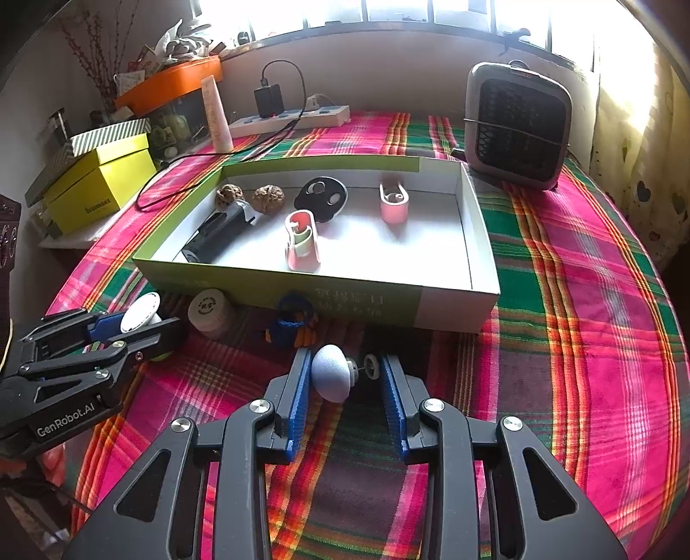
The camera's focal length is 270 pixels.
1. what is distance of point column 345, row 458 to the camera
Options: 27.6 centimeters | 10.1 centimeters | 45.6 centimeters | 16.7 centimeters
10.1 centimeters
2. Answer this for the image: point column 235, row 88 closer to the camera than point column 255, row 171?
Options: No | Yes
No
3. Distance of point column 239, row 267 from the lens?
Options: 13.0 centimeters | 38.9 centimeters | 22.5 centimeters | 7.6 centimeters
13.0 centimeters
